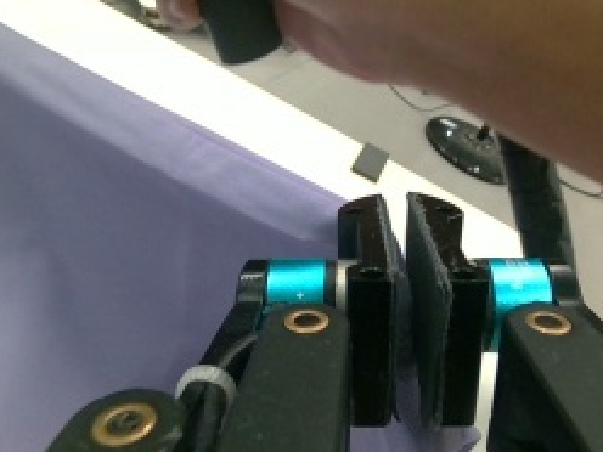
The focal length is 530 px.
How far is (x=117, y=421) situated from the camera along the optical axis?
59 mm

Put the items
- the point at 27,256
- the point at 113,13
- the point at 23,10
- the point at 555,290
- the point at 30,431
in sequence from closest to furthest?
the point at 555,290
the point at 30,431
the point at 27,256
the point at 23,10
the point at 113,13

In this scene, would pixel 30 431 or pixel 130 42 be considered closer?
pixel 30 431

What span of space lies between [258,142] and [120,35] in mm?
125

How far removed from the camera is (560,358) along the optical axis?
0.205ft

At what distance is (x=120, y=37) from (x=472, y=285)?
362 millimetres

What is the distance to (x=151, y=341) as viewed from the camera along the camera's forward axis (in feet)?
0.657

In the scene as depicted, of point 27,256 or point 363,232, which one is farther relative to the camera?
point 27,256

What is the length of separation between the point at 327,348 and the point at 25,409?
0.455 feet

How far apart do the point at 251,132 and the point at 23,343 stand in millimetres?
213

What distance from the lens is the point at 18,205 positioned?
221 mm

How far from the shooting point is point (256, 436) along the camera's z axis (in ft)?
0.178

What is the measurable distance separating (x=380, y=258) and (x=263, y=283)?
2.0 cm

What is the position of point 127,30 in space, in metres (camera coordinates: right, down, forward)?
(-0.121, -0.138, 0.385)

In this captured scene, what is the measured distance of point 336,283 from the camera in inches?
3.40

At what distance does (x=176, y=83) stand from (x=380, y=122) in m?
1.414

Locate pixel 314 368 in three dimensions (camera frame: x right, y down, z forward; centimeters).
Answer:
(0.2, 1.7, 6.4)

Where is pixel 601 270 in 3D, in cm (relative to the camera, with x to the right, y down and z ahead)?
(101.1, 15.1, 168.5)

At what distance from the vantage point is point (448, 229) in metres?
0.094

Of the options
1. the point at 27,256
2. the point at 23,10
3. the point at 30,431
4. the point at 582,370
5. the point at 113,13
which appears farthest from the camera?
the point at 113,13

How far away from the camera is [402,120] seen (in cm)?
178.8

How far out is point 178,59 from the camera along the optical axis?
0.384 m

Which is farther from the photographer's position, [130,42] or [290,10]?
[130,42]
